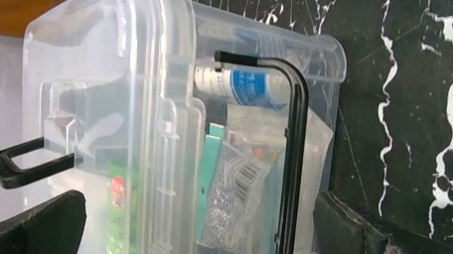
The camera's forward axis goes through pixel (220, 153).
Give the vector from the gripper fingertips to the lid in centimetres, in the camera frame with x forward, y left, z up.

(2.7, 4.3, 6.0)

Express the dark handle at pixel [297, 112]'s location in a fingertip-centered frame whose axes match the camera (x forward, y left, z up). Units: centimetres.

(1.4, -4.0, 3.4)

